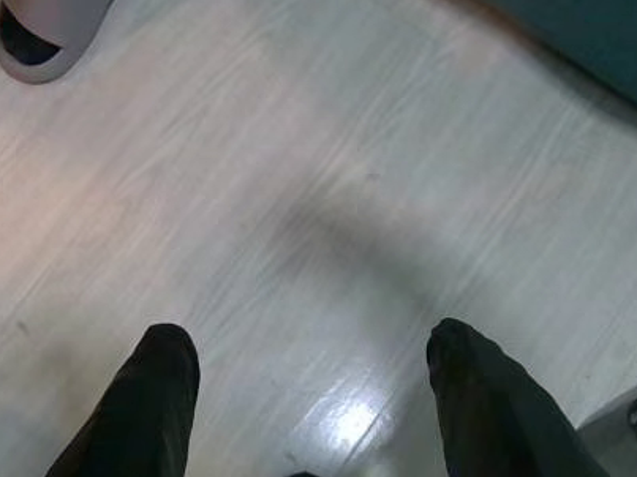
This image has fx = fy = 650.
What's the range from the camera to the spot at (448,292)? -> ~64.8 cm
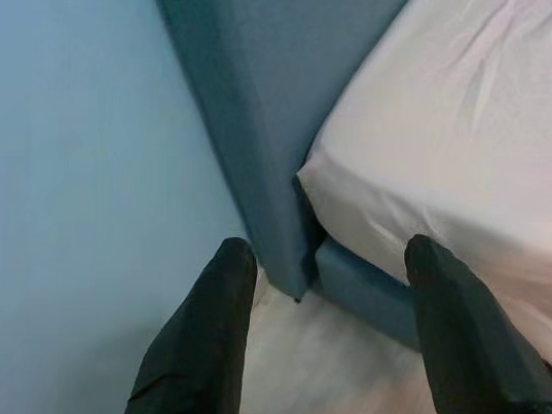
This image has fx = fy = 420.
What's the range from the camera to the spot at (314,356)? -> ~78.2 cm
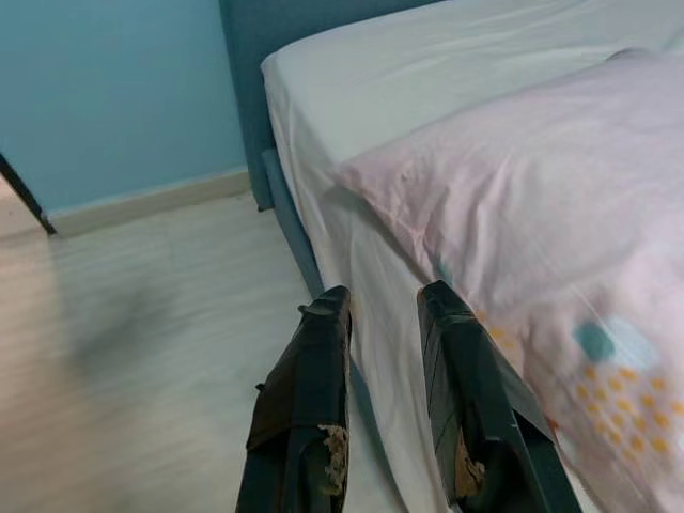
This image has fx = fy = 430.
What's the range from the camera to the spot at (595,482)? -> ~27.6 cm
